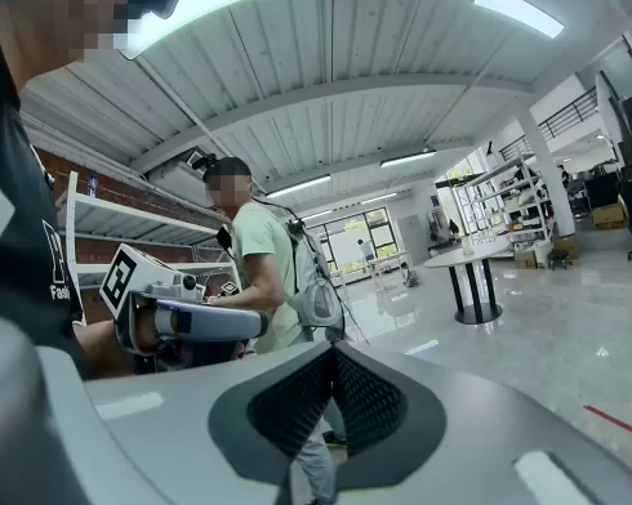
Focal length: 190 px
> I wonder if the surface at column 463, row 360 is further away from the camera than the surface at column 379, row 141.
no
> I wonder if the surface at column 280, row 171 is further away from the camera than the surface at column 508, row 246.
yes
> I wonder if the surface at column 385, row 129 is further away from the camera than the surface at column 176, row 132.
yes
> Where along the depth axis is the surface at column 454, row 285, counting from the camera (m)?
It's roughly 2.11 m from the lens.
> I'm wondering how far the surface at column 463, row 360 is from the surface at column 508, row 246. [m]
I'd say 1.23 m.
